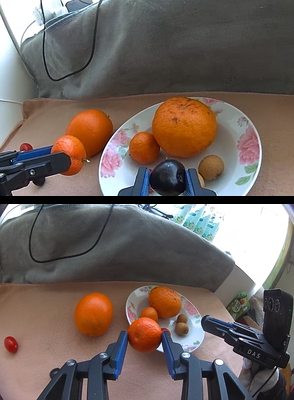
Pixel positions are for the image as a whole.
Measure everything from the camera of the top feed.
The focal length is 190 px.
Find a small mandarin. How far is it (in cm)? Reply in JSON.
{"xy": [144, 147], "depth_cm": 21.2}
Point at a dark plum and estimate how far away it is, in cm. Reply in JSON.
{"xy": [167, 178], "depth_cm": 11.3}
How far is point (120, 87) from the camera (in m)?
0.321
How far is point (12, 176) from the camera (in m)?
0.105
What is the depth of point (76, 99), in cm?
39.3
